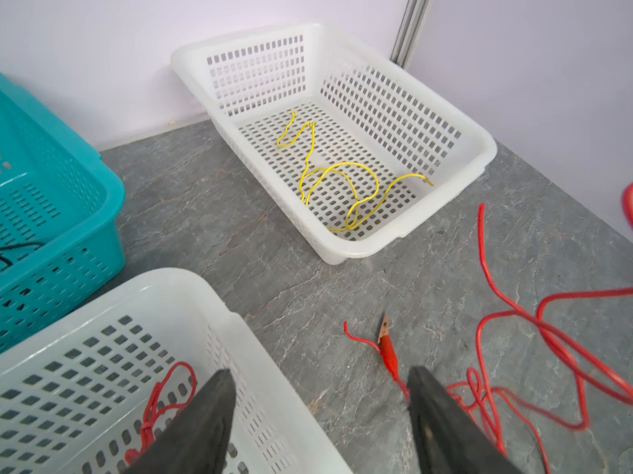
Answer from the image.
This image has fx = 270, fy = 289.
### Depth of point [617, 237] from the viewer?
40.9 cm.

### Where along the depth axis is point [399, 234], counting from the camera?
23.0 cm.

### Looking at this photo, what's the depth of point [425, 65]?
60.6 cm.

### Estimate the distance between the camera and point [529, 232].
39.2 cm.

### I'd like the distance from the camera to point [128, 110].
39.4 cm.

### Which is more close to camera, point [38, 20] or point [440, 26]?
Point [38, 20].

### Point [128, 110] and point [425, 65]: distance?
60.1 cm.

